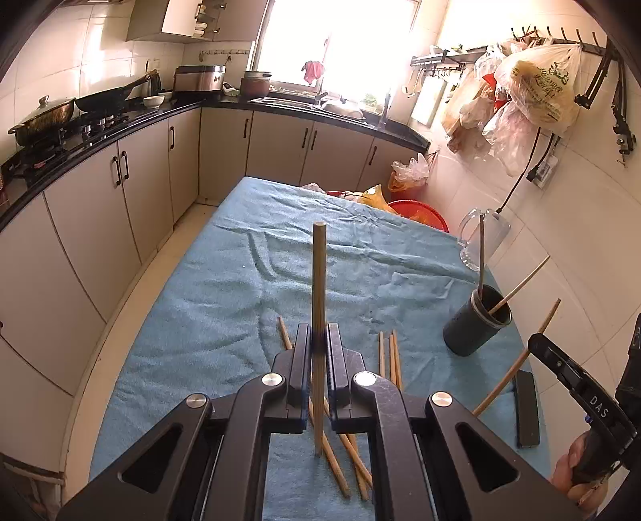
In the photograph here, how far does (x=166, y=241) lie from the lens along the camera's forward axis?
1.308 meters

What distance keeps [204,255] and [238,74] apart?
73.34 inches

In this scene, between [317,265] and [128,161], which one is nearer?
[317,265]

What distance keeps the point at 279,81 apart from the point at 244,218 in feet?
5.817

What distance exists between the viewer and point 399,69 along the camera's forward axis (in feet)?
4.403

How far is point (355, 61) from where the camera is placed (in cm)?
139.8

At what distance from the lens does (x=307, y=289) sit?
14.45 inches

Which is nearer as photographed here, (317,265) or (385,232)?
(317,265)

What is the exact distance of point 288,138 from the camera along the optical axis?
1326 mm

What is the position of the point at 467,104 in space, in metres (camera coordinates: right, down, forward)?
(0.618, -0.670, 0.713)

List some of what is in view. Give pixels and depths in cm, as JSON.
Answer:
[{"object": "red basin", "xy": [421, 212], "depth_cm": 99.0}, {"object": "wooden chopstick", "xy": [319, 276], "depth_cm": 10.4}, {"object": "holder cup", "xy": [477, 325], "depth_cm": 30.0}, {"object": "blue cloth", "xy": [240, 300], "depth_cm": 32.2}]

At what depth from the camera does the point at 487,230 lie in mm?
492

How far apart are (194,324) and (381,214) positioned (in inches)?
19.75

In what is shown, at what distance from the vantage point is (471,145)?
842 millimetres

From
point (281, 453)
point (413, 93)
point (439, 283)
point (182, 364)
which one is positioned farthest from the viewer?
point (413, 93)

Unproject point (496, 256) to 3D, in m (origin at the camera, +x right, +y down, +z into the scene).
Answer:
(0.600, -0.036, 0.674)

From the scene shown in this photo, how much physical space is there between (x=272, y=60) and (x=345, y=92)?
66.3 cm

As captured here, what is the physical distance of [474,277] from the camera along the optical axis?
0.519 m
